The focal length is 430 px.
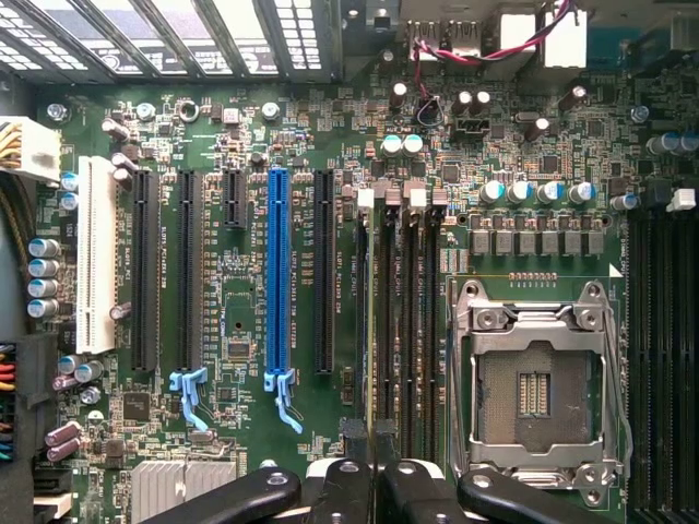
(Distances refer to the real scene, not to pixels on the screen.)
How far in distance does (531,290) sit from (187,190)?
0.533ft

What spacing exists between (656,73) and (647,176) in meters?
0.048

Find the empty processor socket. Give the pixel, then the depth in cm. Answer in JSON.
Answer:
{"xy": [536, 382], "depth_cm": 19.4}

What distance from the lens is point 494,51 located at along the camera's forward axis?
17.7cm

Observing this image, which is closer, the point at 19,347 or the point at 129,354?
the point at 19,347

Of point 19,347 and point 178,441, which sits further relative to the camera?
point 178,441

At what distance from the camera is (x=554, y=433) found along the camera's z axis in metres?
0.193

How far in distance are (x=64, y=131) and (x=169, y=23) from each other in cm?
8.5

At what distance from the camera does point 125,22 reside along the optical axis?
153 mm

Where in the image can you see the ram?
(370, 328)

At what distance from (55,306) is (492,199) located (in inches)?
8.08

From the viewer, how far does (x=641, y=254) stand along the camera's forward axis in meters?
0.195

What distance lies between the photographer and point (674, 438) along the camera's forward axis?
0.193 m

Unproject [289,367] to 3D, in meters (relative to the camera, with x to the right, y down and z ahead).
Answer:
(-0.027, 0.046, 0.196)

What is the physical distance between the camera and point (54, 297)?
0.197 meters

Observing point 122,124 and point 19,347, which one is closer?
point 19,347

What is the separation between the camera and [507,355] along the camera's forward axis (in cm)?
19.3

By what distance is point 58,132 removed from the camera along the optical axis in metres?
0.198

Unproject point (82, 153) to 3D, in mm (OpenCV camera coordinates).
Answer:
(-124, -53, 199)
